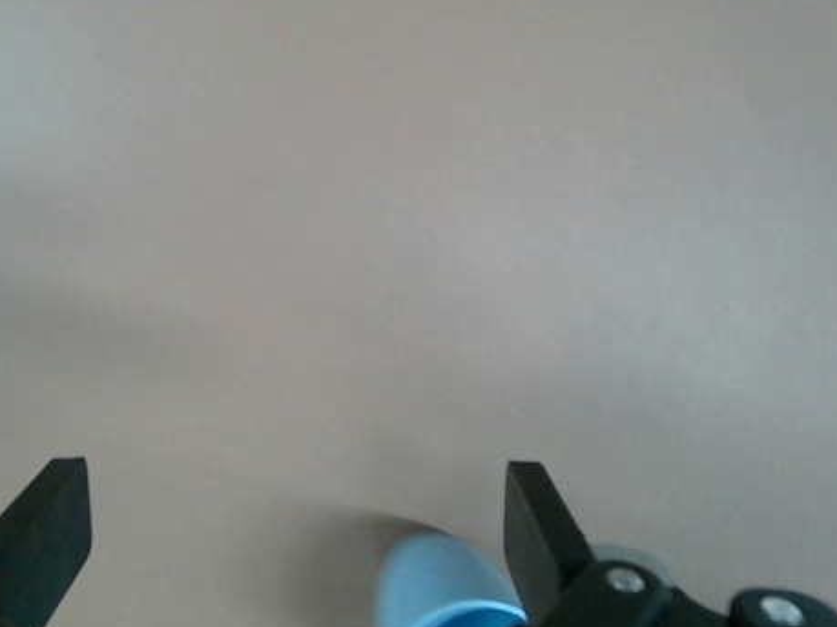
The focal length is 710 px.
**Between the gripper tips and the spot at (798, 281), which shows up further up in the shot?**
the spot at (798, 281)

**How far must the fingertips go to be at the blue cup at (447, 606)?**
about 175 millimetres

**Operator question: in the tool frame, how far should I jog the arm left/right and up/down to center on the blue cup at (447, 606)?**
right by 55 millimetres; down by 107 millimetres

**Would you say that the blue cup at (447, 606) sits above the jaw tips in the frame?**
no

